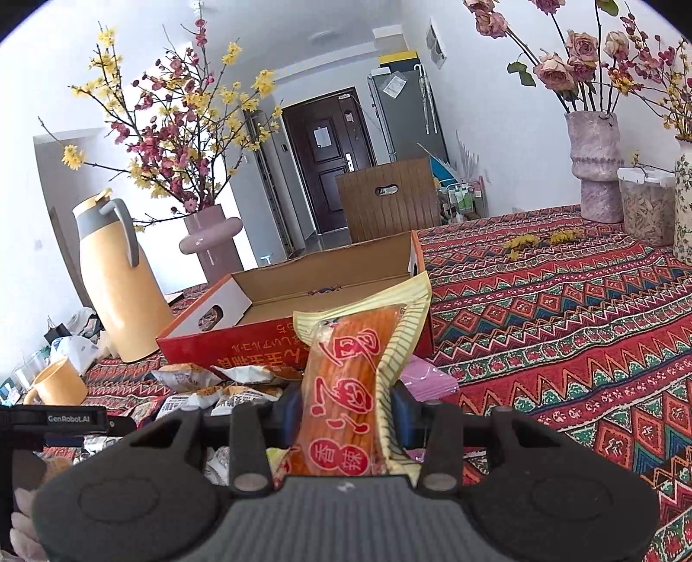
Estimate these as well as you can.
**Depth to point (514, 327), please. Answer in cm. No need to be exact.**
30cm

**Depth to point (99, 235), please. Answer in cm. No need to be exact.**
42cm

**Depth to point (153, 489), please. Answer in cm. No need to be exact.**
5cm

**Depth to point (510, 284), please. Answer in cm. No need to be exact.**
38cm

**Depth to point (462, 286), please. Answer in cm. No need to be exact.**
42cm

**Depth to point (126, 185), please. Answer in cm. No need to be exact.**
256cm

